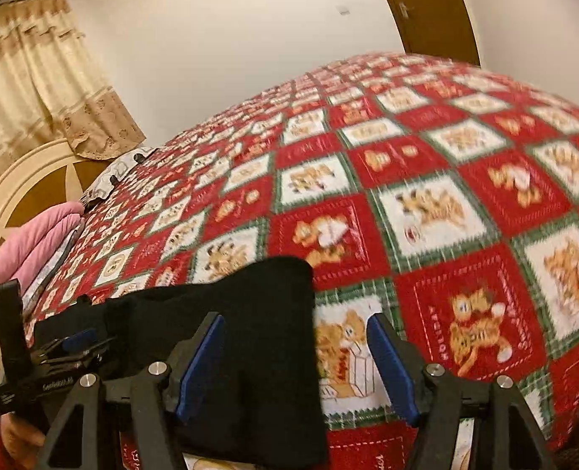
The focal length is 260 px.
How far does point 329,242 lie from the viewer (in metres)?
0.21

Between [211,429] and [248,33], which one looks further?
[248,33]

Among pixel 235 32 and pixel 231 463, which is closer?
pixel 231 463

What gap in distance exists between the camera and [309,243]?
21.7 cm

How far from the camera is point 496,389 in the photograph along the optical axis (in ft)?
0.17

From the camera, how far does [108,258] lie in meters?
0.41

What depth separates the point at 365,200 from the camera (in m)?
0.23

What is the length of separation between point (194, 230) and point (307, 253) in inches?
7.10

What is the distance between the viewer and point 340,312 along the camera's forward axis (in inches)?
6.57

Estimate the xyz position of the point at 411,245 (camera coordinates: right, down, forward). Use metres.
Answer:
(0.091, 0.007, 0.176)

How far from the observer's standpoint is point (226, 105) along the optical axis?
210.1cm

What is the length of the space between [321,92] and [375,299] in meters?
0.68

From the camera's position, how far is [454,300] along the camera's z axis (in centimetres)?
13.8

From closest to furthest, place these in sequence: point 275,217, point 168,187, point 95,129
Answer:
point 275,217, point 168,187, point 95,129

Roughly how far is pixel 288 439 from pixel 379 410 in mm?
55

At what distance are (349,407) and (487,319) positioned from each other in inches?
4.04

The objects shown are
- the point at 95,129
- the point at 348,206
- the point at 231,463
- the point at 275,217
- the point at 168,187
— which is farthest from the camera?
the point at 95,129

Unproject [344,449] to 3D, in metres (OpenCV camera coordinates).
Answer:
(0.032, 0.125, 0.110)

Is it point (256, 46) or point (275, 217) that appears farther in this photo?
point (256, 46)

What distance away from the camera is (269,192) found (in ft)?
0.98

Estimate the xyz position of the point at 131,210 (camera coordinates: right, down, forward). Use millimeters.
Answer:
(-432, -73, 610)

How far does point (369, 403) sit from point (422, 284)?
0.277 feet

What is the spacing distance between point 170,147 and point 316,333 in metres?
1.29
